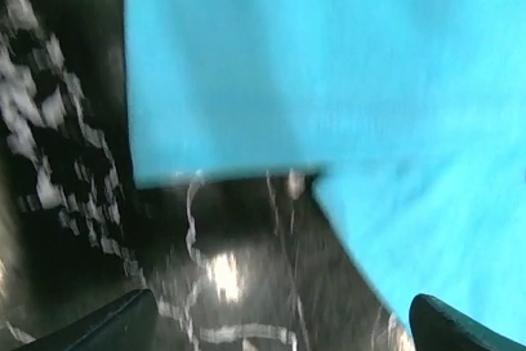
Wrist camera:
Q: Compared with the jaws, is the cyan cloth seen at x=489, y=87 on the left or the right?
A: Right
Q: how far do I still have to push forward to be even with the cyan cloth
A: 3.1 inches
